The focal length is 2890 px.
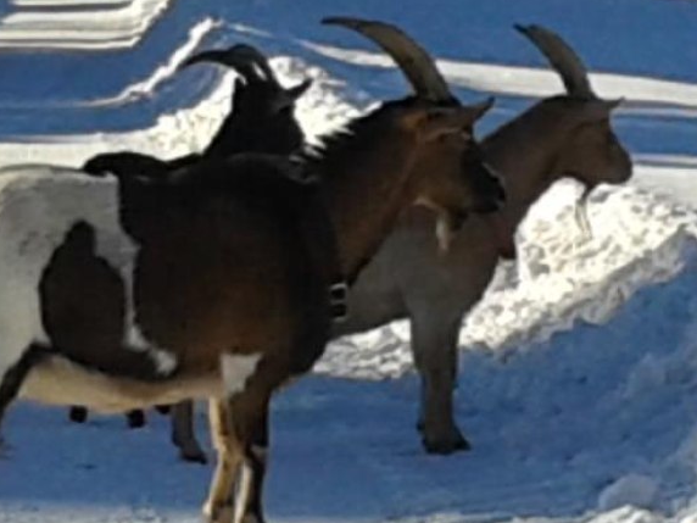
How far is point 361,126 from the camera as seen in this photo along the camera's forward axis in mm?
10608

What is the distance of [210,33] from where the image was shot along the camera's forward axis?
3358cm

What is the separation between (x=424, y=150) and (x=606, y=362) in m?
2.33

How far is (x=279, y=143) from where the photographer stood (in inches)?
494

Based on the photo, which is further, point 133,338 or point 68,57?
point 68,57

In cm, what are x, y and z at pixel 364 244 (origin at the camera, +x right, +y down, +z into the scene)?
(6, -6, 1050)

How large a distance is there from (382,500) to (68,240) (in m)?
2.08

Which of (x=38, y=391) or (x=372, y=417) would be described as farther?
(x=372, y=417)

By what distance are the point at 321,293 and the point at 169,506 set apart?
4.06 ft

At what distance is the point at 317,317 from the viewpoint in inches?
393

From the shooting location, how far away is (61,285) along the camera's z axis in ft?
30.8

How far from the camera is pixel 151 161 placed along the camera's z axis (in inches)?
477

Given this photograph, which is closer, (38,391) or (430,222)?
(38,391)

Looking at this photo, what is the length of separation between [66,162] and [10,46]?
16133 mm

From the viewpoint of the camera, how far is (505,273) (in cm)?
1563

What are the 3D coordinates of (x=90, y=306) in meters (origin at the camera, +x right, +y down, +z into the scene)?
(-0.84, 0.15, 9.47)

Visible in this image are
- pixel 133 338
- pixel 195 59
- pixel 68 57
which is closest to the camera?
pixel 133 338

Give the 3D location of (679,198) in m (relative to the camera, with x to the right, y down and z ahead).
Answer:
(2.22, -0.43, 19.45)

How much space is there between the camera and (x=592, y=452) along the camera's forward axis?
11.5 m

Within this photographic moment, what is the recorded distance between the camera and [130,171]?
463 inches

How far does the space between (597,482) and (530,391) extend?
6.26ft

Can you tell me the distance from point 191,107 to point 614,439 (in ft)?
50.0

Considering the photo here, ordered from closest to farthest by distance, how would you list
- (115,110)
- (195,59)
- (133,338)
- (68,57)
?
(133,338) → (195,59) → (115,110) → (68,57)
